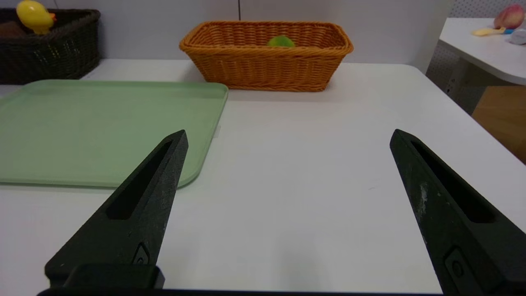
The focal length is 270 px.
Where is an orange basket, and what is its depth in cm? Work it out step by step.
Pixel: (238, 63)
Endpoints: (188, 55), (343, 57)
Size in pixels = sqrt((343 - 188)^2 + (57 - 55)^2) = 155 px
True size: about 25.5 cm
Depth = focal length * true size / size in pixels = 270 * 25.5 / 155 = 44.4 cm
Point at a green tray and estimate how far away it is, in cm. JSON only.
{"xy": [83, 126], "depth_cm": 39.5}
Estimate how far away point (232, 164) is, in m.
0.33
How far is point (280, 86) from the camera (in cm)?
48.7
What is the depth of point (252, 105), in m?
0.45
